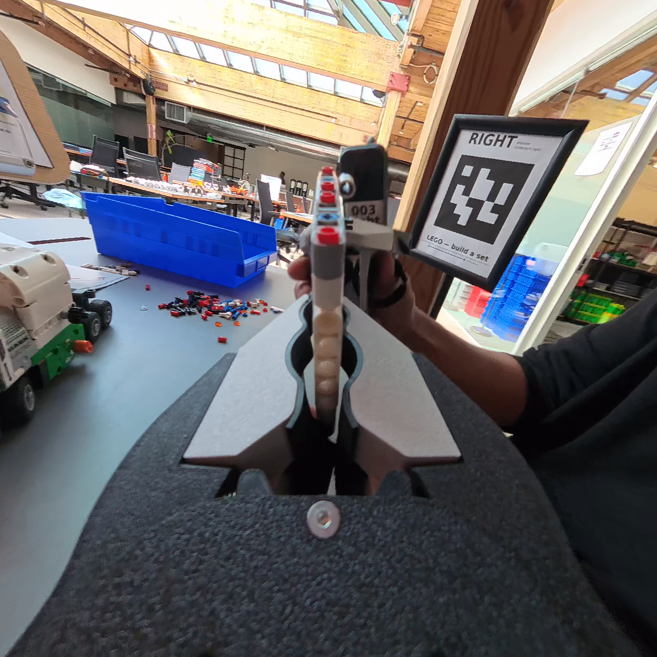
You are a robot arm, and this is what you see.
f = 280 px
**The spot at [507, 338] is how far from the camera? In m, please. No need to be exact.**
3.0 metres

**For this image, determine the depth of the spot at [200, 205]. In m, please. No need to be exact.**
3.5 metres

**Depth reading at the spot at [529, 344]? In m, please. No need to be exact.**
2.1 metres

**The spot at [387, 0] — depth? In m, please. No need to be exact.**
3.7 metres

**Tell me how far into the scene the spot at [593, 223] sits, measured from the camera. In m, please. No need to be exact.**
1.8 metres

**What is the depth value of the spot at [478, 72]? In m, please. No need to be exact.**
0.7 metres

